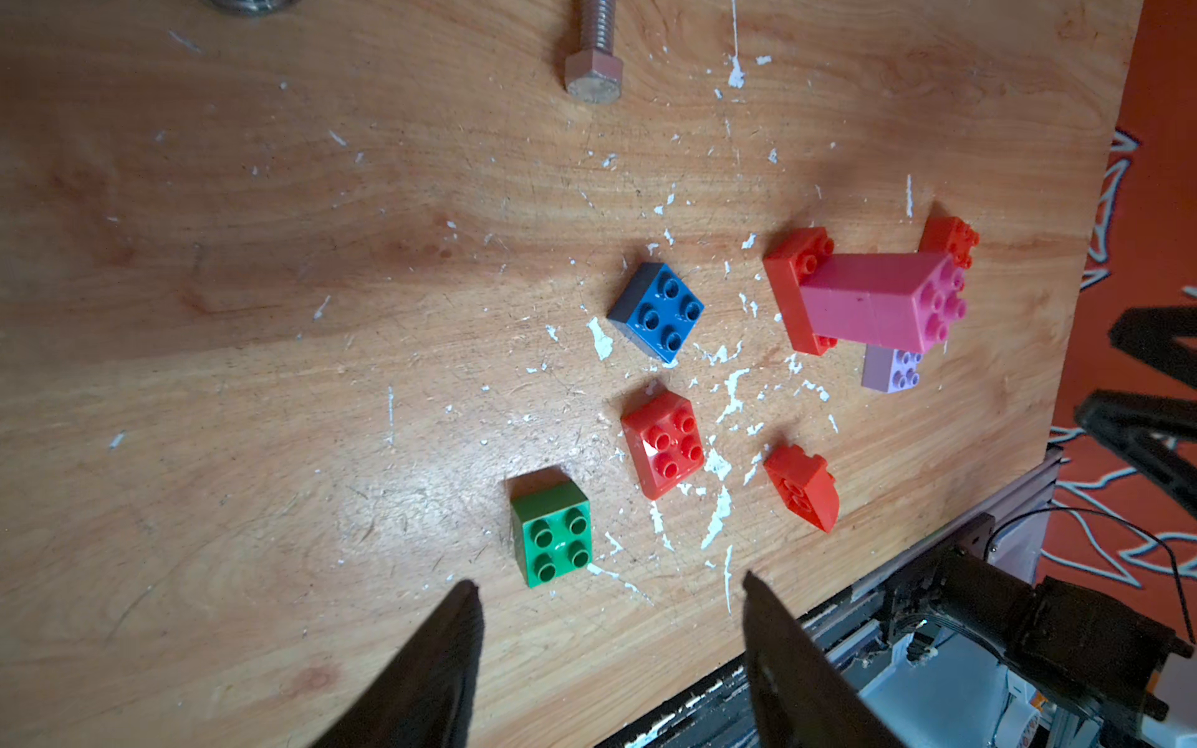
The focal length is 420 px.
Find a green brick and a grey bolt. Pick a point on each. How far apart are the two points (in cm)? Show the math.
Green brick: pixel (550, 515), depth ~ 18.2 cm
Grey bolt: pixel (592, 66), depth ~ 15.2 cm
Offset across the image ~ 16.4 cm
Depth offset = 18.2 - 15.2 = 3.0 cm
Total distance = sqrt(offset across the image**2 + depth offset**2) = sqrt(16.4**2 + 3.0**2) = 16.7 cm
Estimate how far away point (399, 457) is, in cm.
16.6
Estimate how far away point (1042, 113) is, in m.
0.367
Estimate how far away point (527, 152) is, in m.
0.167
